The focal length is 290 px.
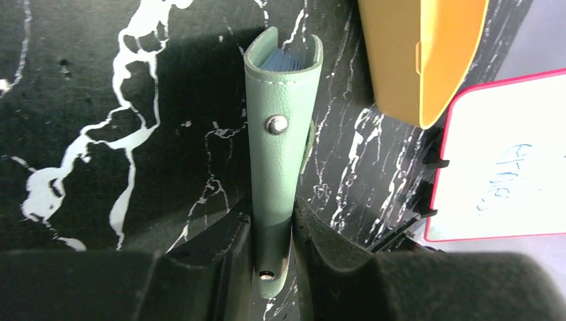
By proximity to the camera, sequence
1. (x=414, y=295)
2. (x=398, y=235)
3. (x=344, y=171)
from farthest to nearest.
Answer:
(x=398, y=235) → (x=344, y=171) → (x=414, y=295)

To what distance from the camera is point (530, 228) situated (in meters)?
0.560

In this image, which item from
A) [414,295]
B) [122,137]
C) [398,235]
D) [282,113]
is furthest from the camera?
[398,235]

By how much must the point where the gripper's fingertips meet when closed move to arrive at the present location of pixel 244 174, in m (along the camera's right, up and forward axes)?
(-0.017, 0.011, 0.020)

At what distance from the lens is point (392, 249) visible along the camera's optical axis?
50.7 cm

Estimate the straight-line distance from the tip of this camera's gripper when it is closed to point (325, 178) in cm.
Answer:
10.3

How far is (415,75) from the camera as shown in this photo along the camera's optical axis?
0.181m

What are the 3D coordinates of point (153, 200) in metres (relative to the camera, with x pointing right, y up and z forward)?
(-0.057, -0.017, 0.132)

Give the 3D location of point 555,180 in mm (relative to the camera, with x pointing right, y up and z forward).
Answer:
(436, -28, 447)

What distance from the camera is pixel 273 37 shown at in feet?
0.434

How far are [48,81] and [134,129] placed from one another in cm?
3.1

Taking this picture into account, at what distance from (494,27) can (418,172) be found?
243mm

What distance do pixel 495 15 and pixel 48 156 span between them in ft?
1.753

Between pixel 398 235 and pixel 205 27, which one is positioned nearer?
pixel 205 27

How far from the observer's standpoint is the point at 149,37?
103 mm

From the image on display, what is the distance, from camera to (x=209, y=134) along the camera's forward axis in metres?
0.139

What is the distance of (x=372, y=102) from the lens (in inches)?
9.67

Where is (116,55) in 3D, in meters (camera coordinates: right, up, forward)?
(-0.055, 0.037, 0.098)

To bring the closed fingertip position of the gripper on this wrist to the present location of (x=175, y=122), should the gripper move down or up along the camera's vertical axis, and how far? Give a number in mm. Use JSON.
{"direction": "up", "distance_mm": 35}

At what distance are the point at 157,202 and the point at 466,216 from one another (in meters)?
0.592

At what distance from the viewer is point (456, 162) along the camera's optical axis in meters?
0.427

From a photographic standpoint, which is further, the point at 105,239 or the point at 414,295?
the point at 105,239

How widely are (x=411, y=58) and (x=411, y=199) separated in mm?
388

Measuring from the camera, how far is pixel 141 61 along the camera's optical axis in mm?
104

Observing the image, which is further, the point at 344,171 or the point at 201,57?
the point at 344,171

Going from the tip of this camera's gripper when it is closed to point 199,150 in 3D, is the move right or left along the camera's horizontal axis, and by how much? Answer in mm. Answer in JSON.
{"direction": "left", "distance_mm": 35}
